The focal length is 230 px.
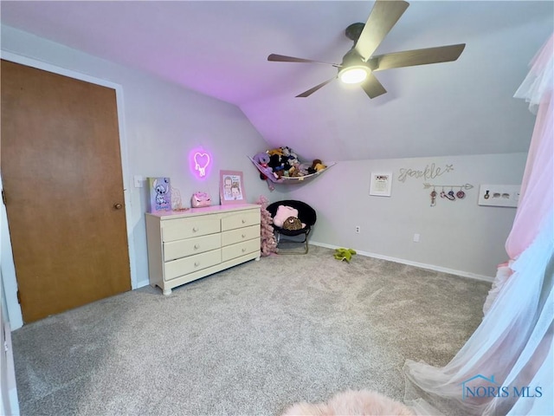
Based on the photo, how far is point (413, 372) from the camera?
4.67 feet

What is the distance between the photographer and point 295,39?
1.80 m

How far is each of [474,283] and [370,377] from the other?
2.16 m

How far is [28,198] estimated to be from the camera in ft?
6.16

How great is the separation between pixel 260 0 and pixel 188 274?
2.48 metres

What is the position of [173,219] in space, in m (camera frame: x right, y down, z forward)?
(-1.08, 0.12, 2.38)

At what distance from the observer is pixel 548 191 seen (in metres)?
0.95

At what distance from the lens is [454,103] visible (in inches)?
91.8

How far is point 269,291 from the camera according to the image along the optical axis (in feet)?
8.11

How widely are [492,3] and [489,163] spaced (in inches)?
75.1

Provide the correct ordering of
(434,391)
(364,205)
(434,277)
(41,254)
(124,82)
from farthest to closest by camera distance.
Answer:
(364,205), (434,277), (124,82), (41,254), (434,391)

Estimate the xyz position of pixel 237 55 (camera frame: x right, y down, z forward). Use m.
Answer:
(-0.35, -1.35, 2.04)

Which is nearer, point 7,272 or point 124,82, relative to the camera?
point 7,272

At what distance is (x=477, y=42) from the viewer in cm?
176

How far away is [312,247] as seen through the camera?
13.4ft

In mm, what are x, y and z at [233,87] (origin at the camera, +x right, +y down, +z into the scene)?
(-528, -1449, 2768)

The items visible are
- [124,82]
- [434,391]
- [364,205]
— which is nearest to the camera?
[434,391]

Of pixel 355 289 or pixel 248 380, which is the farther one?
pixel 355 289

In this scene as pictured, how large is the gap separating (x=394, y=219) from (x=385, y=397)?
257 centimetres

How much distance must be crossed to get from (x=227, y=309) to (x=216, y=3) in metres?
2.35

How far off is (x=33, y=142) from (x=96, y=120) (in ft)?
1.67

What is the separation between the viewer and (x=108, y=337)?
175cm

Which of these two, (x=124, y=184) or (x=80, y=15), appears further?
(x=124, y=184)
